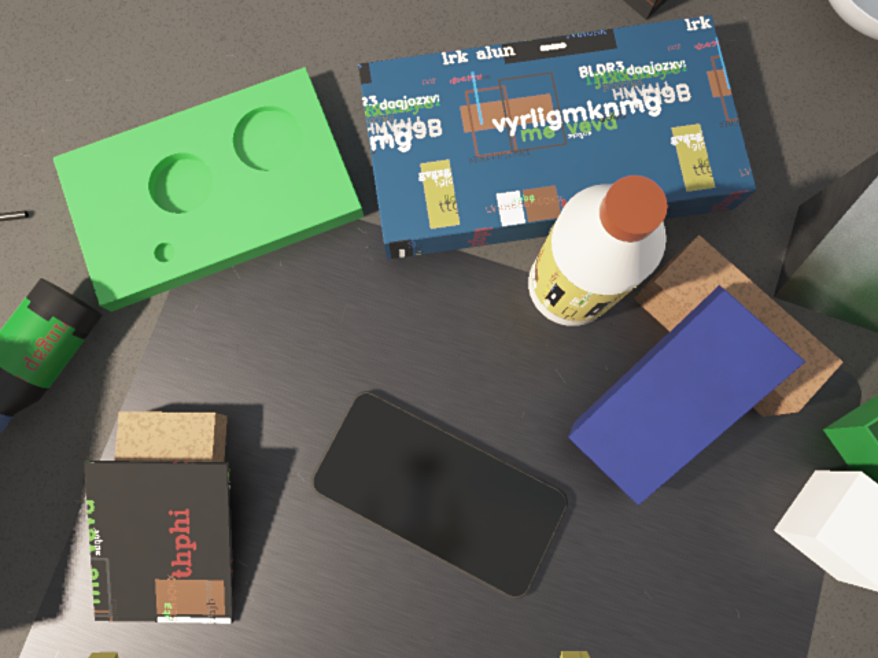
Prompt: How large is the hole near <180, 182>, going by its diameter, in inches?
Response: 1.8

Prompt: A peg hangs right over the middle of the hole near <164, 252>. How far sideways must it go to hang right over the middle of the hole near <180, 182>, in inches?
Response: 2.0

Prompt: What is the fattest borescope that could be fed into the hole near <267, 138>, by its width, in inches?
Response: 1.9

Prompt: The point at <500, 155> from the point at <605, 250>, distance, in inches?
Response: 5.4

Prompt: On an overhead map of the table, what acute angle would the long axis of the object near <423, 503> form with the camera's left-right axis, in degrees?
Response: 27

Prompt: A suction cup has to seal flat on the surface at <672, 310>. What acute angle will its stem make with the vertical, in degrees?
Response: 90

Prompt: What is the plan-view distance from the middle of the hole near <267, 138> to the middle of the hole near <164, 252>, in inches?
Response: 4.2

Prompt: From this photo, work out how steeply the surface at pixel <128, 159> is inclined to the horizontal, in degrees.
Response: 0

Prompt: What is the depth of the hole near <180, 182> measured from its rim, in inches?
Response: 0.4

